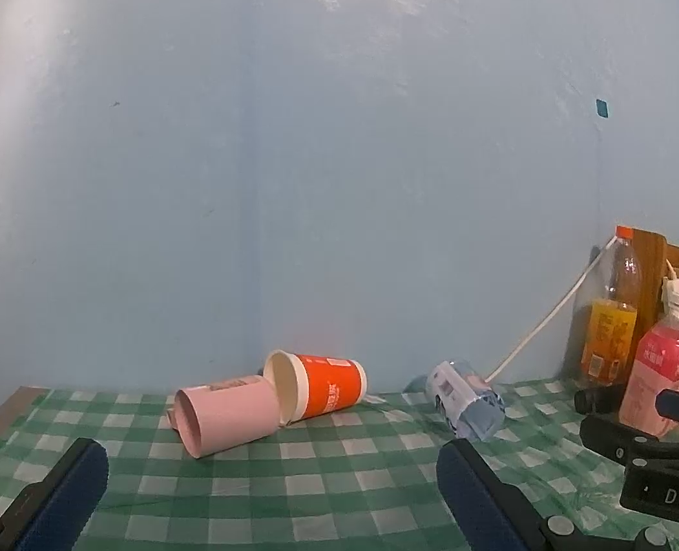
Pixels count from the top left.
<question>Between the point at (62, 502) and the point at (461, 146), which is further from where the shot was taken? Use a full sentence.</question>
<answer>In terms of distance to the camera, between the point at (461, 146) and the point at (62, 502) the larger belongs to the point at (461, 146).</answer>
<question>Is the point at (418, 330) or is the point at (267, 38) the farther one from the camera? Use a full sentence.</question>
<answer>Comparing the point at (267, 38) and the point at (418, 330), the more distant object is the point at (418, 330).</answer>
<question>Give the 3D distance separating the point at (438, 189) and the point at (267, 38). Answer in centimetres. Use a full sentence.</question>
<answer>Going straight from the point at (438, 189) to the point at (267, 38) covers 29.9 cm.</answer>
